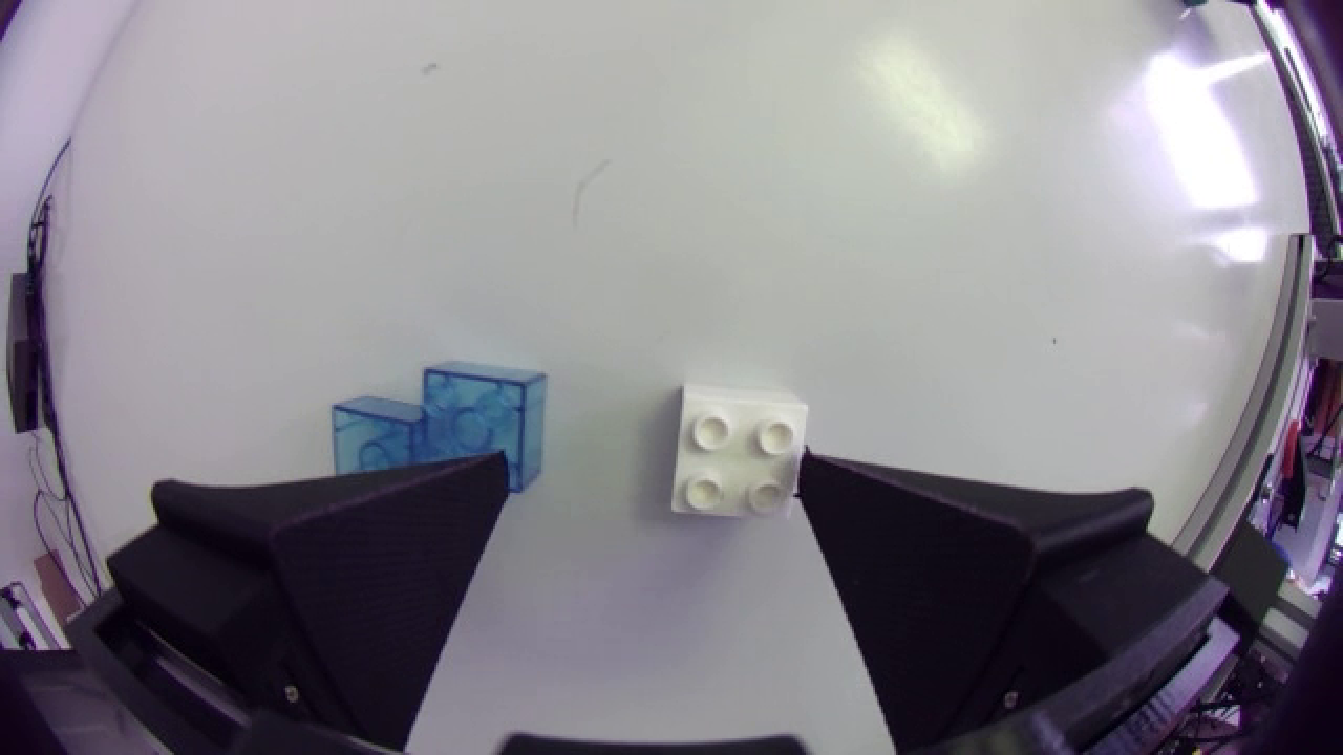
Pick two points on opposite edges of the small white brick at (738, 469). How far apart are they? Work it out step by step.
True span ≈ 3.4 cm
Endpoints: (734, 514), (746, 390)
Span in the image = sqrt((746 - 734)^2 + (514 - 390)^2) = 125 px
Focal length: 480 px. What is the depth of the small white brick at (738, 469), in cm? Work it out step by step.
Distance from the camera = focal length * true span / span in the image = 480 * 3.4 / 125 = 13.1 cm
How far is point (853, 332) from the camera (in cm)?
12.9
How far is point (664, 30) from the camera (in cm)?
12.7
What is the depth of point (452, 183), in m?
0.14
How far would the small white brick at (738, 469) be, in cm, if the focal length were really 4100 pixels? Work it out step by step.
Distance from the camera = focal length * true span / span in the image = 4100 * 3.4 / 125 = 111.5 cm
